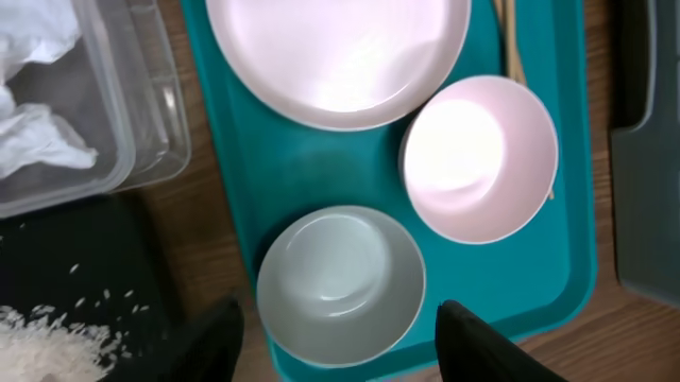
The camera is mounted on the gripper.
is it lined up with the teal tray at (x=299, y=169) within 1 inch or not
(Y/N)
N.
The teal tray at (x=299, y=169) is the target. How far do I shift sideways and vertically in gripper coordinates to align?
Left by 33 mm, down by 31 mm.
